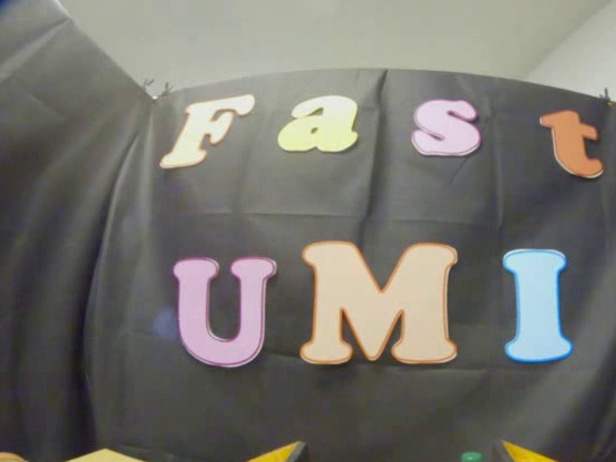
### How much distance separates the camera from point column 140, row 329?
37.1 in.

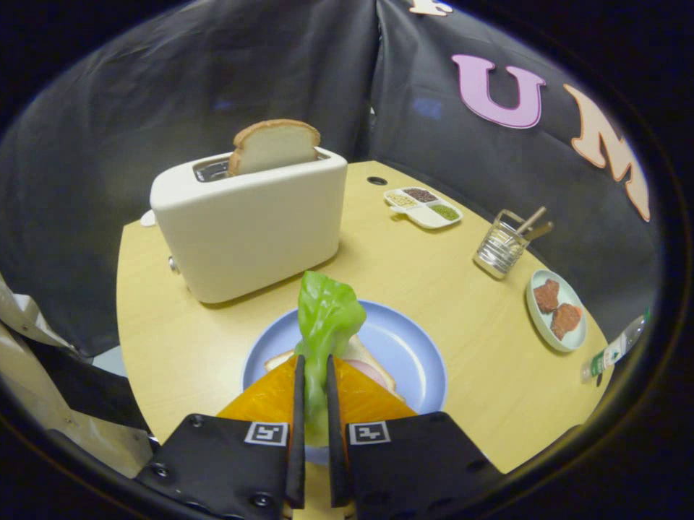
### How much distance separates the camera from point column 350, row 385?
4.1 in.

